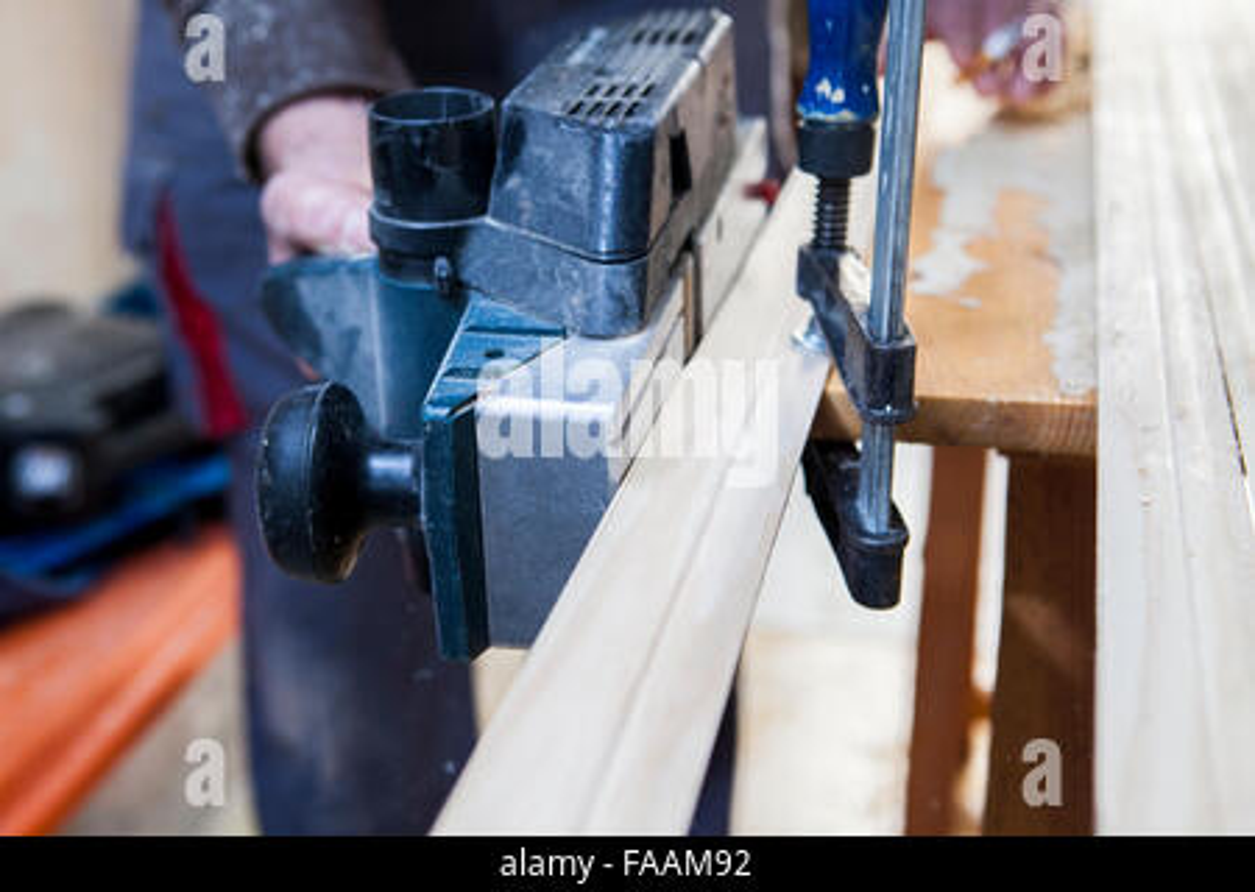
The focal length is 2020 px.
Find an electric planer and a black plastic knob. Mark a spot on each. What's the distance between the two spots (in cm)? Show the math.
Electric planer: pixel (508, 316), depth ≈ 58.4 cm
Black plastic knob: pixel (330, 483), depth ≈ 55.9 cm
Offset across the image ≈ 6.8 cm
Depth offset = 58.4 - 55.9 = 2.5 cm
Total distance = sqrt(offset across the image^2 + depth offset^2) = sqrt(6.8^2 + 2.5^2) = 7.2 cm
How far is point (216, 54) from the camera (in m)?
0.738
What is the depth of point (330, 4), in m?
0.768
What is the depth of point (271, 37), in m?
0.746
